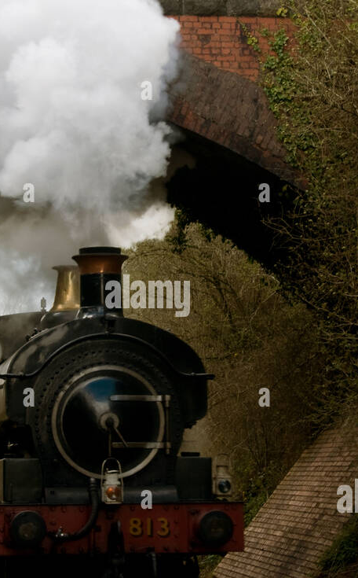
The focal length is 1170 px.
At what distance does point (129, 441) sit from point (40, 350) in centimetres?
106

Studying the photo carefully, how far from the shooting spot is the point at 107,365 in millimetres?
9658

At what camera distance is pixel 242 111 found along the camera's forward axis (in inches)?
521

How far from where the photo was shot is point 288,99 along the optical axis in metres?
13.1

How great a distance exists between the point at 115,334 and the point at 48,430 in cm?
98

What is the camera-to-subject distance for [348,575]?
10.7 m

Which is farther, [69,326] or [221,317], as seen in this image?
[221,317]

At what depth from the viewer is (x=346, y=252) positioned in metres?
10.3

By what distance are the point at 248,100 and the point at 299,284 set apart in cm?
215

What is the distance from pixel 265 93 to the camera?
522 inches

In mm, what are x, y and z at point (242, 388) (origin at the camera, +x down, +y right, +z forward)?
(1411, 905, 16473)

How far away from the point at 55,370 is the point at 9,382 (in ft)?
1.26

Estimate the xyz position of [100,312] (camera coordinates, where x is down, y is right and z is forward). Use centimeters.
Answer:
(20, -67, 991)

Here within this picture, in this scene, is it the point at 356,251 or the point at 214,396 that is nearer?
the point at 356,251

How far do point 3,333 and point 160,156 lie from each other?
2.71 meters

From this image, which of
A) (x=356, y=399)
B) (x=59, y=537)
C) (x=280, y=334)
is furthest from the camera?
(x=280, y=334)

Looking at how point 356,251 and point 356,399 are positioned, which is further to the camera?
point 356,399

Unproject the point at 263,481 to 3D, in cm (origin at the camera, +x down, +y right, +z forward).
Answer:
(281, 123, 1695)

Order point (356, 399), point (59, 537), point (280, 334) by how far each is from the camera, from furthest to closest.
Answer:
1. point (280, 334)
2. point (356, 399)
3. point (59, 537)

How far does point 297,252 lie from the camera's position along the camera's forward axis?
13300 millimetres

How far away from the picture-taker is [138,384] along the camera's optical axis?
971 centimetres

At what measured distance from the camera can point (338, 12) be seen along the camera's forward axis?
11.9 m

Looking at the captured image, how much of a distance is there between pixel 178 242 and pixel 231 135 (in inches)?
140
